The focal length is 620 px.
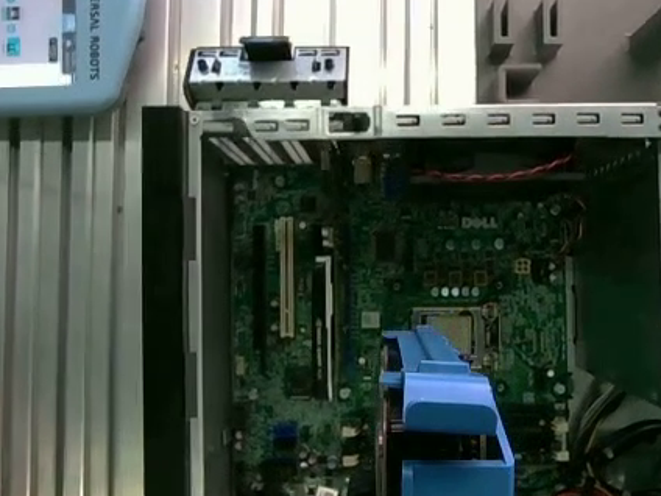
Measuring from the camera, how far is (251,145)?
0.39m

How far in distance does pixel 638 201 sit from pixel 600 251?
69mm

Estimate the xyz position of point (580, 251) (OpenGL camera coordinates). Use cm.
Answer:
(18.3, -0.3, -43.4)

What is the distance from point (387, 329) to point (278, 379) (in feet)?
0.28

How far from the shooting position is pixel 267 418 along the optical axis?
0.45 m

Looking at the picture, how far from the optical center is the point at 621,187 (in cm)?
35.1

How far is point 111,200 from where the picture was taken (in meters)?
0.49

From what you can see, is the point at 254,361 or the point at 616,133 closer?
the point at 616,133

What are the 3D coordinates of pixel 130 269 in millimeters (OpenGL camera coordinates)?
(-150, -16, -483)

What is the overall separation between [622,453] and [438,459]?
39.1cm

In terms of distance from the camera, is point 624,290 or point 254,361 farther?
point 254,361

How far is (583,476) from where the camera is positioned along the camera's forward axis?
0.41 metres

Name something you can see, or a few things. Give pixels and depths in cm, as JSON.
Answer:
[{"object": "teach pendant", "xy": [7, 0], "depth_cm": 46.7}, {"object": "motherboard", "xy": [412, 279], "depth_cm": 44.5}]

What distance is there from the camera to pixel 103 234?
0.49 metres

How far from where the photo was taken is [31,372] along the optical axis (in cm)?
48.6

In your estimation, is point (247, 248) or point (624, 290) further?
point (247, 248)

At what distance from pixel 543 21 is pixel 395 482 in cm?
41.1

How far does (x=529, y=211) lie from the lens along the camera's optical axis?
0.44 m
